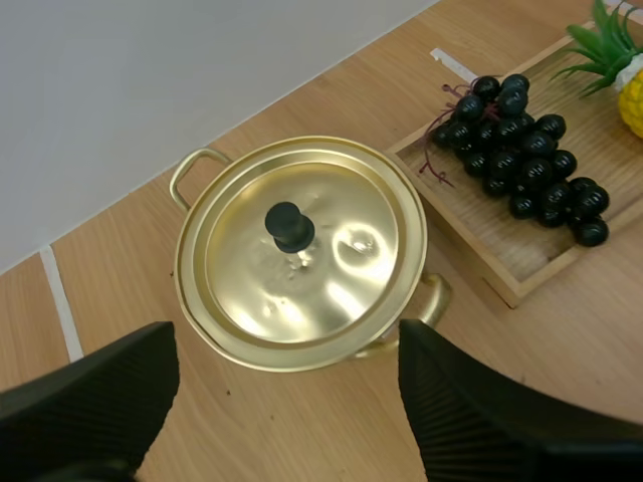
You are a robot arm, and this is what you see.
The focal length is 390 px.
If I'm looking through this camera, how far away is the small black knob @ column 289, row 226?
The small black knob @ column 289, row 226 sits about 234 millimeters away.
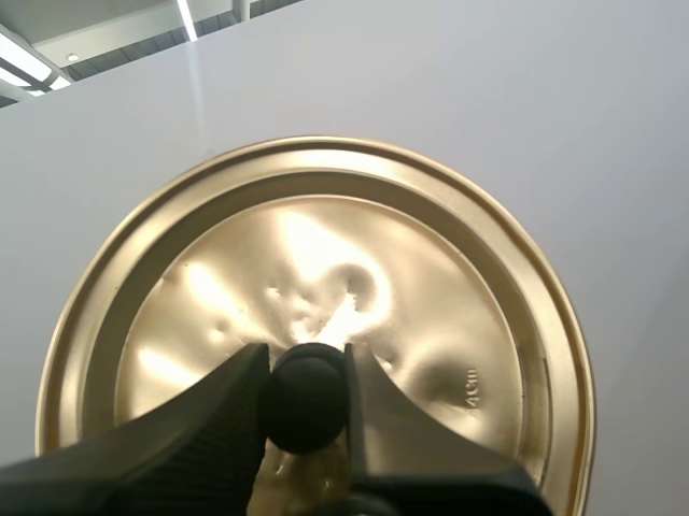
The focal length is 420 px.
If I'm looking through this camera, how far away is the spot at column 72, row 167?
The spot at column 72, row 167 sits about 418 millimeters away.
